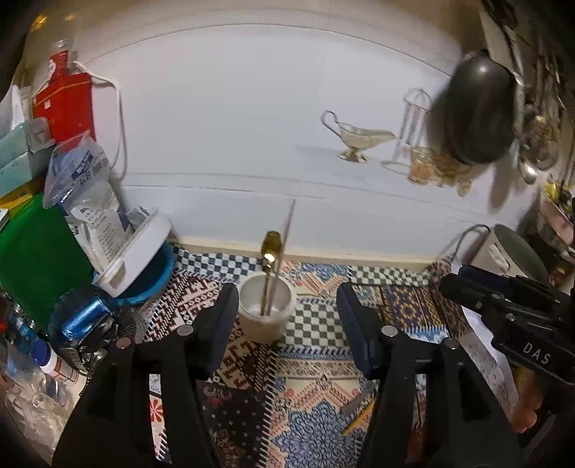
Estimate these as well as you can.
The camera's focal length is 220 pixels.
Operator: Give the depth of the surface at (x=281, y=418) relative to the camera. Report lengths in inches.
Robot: 9.4 in
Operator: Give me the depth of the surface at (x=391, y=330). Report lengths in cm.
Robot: 7.8 cm
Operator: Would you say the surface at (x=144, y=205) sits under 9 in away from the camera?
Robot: no
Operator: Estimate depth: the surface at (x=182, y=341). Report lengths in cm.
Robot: 7.1 cm
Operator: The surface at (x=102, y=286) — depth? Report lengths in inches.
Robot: 10.0 in
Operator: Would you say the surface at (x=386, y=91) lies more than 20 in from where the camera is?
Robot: no
